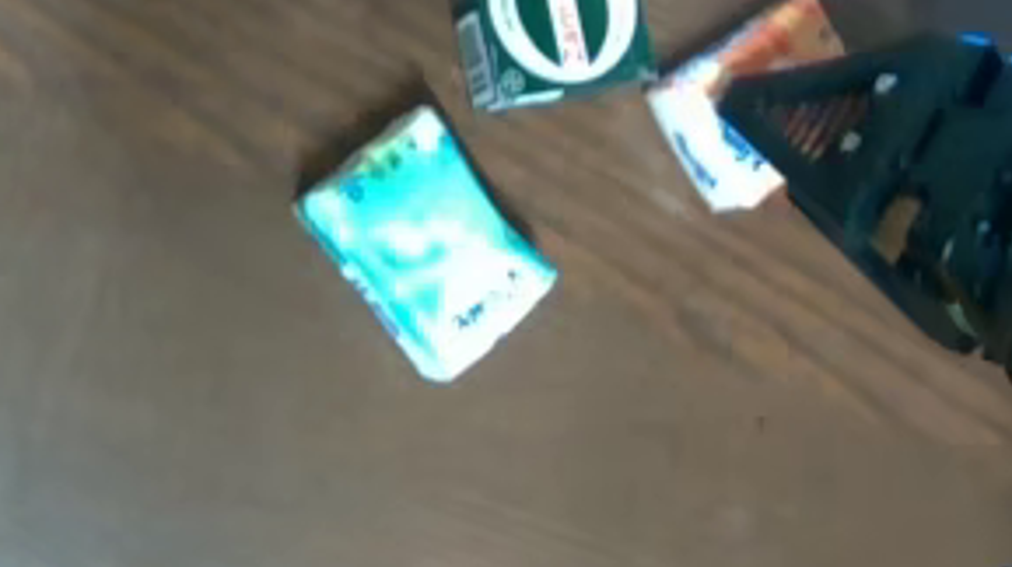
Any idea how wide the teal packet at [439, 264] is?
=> 0.051 metres
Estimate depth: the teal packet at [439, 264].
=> 0.362 metres
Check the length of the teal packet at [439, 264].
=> 0.076 metres
